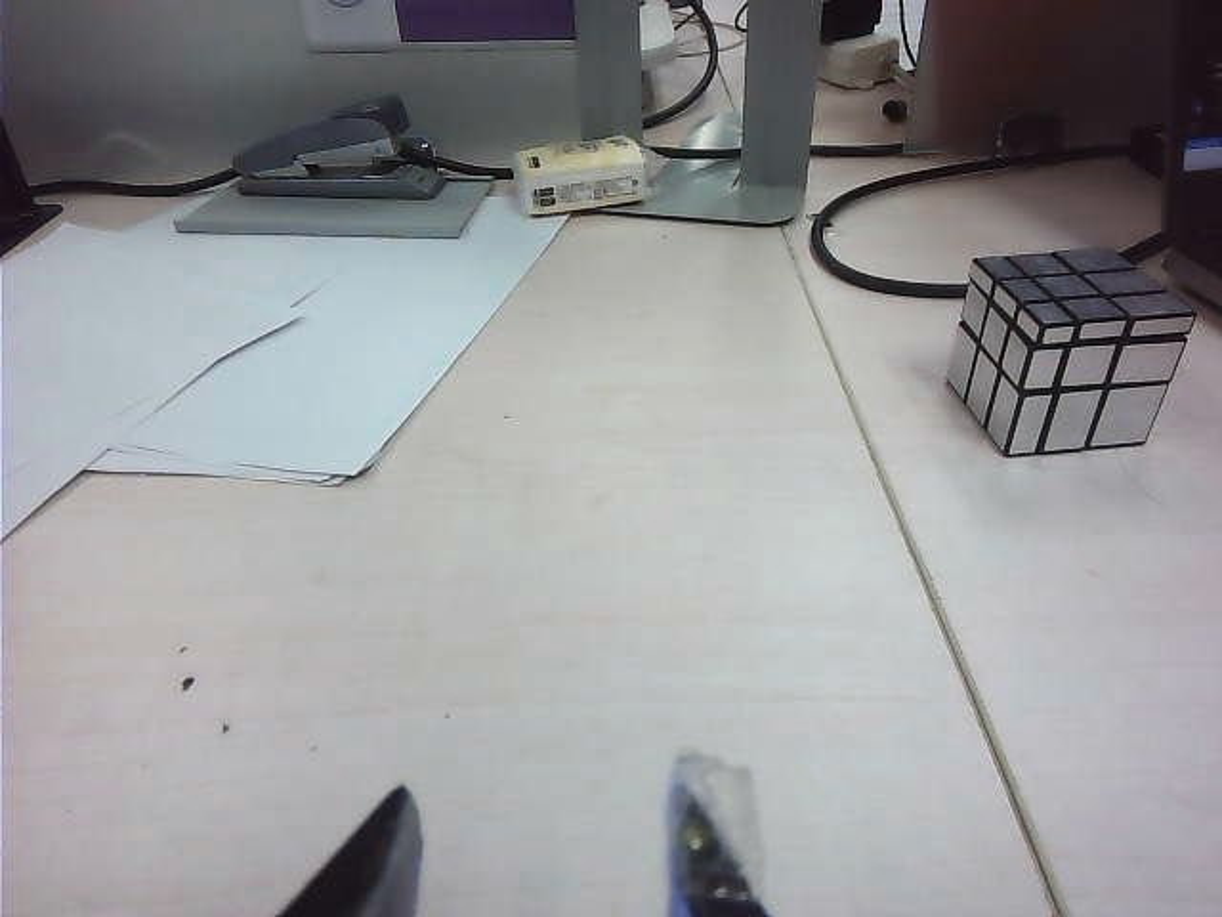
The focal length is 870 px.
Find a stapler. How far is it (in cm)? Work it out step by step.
Pixel: (354, 153)
Opposite edges: (257, 144), (430, 148)
Span in pixels = √((430 − 257)² + (148 − 144)²) = 173 px
Physical span ≈ 11.2 cm
Distance from the camera = focal length × physical span ÷ span in pixels = 870 × 11.2 ÷ 173 = 56.3 cm
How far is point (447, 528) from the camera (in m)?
0.312
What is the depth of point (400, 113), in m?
0.554
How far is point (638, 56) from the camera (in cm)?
55.0
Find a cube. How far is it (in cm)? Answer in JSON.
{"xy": [1072, 342], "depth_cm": 30.5}
